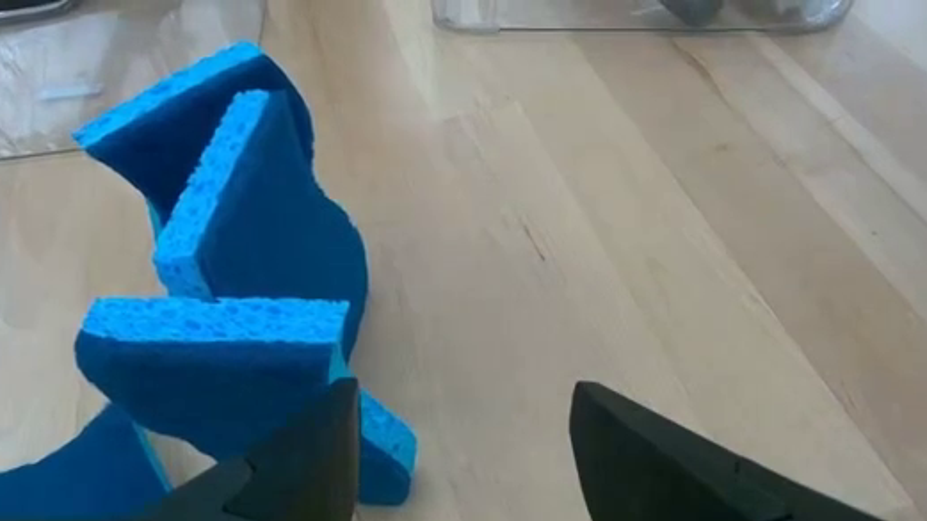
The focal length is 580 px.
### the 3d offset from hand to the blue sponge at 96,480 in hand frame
Looks like 5.3 in to the left, 3.2 in down and 3.5 in forward.

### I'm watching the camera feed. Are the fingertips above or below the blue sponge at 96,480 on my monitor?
The fingertips appear above the blue sponge at 96,480 in the 2D image.

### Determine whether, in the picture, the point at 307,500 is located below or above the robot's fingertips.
The point at 307,500 appears below the robot's fingertips in the picture.

